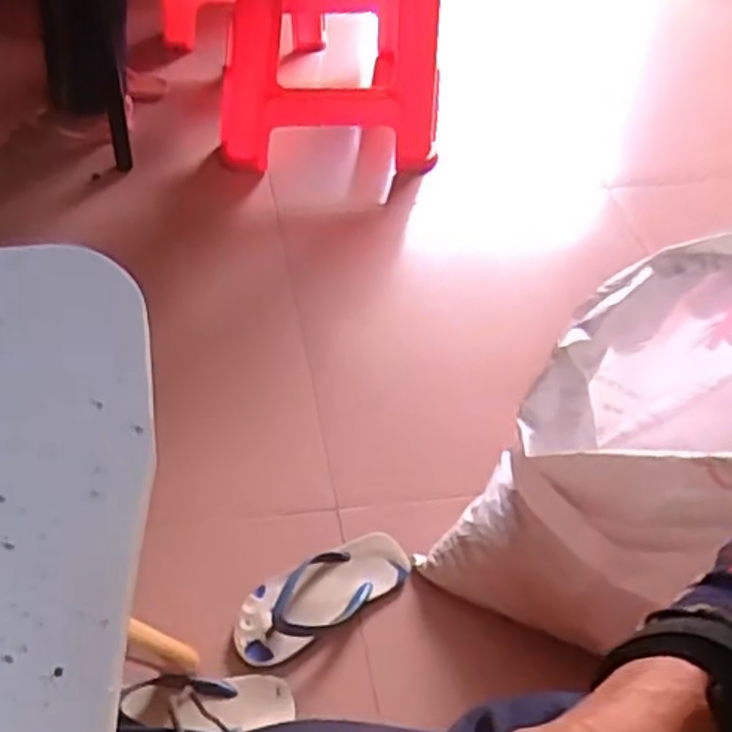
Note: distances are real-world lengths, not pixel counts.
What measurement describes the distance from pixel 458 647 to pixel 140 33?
6.430 feet

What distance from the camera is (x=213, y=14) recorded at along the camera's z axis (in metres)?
2.15

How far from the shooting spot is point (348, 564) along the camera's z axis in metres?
1.07

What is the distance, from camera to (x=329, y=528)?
3.860 ft

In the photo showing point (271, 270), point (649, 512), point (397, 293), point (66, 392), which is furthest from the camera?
point (397, 293)

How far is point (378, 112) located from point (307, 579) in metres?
1.03

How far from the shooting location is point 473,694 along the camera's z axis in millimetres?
1012

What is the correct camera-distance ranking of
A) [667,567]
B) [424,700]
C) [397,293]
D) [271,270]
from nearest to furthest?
[667,567]
[424,700]
[271,270]
[397,293]

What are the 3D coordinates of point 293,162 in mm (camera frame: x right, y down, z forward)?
(-153, -416, 1752)

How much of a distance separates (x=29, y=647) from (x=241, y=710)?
73.5cm

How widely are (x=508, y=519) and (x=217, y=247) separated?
83.8 centimetres

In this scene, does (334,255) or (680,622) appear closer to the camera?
(680,622)

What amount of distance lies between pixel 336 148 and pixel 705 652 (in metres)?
1.61

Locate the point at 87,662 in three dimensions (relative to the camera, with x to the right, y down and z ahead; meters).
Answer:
(-0.092, 0.098, 0.268)

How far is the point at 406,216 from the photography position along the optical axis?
182.4 cm

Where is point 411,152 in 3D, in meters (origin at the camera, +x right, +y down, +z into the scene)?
(0.086, -0.441, 1.804)

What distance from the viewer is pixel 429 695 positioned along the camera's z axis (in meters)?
1.00

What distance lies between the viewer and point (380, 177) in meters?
1.81

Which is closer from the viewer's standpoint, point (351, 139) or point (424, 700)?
point (424, 700)

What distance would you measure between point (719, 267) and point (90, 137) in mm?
1258

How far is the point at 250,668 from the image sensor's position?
3.208 feet

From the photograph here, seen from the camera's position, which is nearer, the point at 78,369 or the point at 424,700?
the point at 78,369

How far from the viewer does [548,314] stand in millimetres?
2110
